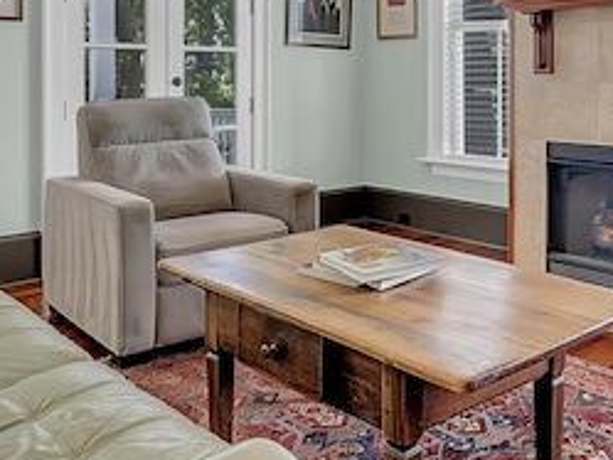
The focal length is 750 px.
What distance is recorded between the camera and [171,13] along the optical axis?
4.21 metres

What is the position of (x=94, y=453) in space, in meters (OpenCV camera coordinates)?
(-0.35, 0.36, 1.35)

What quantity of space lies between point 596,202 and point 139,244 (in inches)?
83.3

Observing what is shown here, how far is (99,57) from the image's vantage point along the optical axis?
13.2 feet

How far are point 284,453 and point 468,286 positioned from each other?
1.21 m

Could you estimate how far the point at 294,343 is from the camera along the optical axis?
185 centimetres

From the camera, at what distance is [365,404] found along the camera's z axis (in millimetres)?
1688

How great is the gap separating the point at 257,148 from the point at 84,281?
75.8 inches

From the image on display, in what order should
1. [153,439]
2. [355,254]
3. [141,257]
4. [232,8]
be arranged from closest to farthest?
[153,439] → [355,254] → [141,257] → [232,8]

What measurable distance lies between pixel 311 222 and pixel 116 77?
1557mm

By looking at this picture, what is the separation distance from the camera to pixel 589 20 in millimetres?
3288

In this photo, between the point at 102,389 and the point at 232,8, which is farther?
the point at 232,8

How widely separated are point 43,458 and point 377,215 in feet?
13.4

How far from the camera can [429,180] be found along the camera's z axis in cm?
487

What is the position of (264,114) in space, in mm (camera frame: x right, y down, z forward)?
(-256, -747, 4701)

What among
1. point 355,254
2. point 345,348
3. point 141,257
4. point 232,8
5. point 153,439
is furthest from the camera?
point 232,8

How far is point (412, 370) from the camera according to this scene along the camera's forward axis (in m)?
1.49

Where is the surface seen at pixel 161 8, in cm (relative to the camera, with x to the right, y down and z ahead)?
(-82, -127, 417)

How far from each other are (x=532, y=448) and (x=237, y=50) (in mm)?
3125

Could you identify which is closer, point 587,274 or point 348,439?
point 348,439

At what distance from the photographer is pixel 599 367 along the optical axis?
2.75 m

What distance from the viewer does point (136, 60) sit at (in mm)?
4152

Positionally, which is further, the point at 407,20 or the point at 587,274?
the point at 407,20
